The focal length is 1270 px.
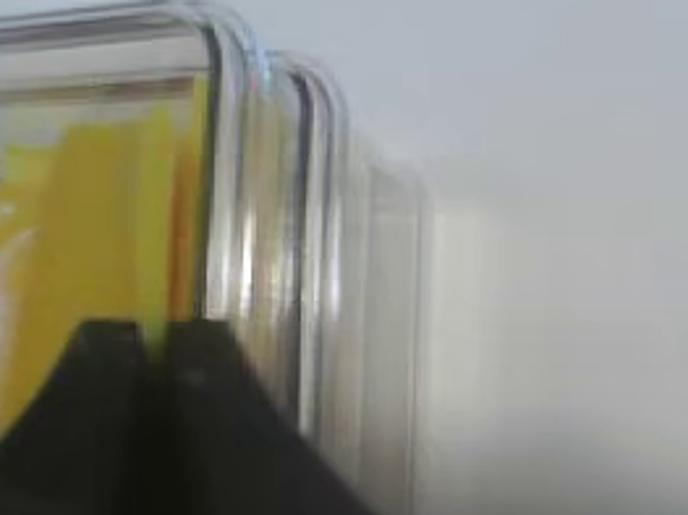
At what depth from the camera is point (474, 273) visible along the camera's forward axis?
19.9 cm

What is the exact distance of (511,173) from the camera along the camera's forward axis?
0.199 m

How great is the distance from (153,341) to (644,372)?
0.096m

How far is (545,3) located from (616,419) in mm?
63

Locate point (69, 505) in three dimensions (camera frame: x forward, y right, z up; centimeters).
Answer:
(8.3, -1.8, -1.6)

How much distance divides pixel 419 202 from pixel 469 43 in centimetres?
2.6

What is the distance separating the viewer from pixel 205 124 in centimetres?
13.5

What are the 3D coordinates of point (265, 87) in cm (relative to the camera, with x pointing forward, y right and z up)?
(14.2, -0.9, 1.9)

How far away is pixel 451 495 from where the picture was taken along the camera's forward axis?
19.6cm

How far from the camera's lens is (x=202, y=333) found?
0.374 ft

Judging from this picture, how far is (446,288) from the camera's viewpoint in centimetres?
20.1

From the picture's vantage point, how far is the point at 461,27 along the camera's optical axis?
205 millimetres

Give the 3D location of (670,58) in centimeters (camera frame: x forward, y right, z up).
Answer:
(19.2, 4.7, 2.9)

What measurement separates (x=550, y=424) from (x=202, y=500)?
0.114 meters

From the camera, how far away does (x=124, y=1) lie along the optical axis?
23.2cm

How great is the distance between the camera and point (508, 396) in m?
0.195

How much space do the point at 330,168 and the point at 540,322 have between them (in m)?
0.047
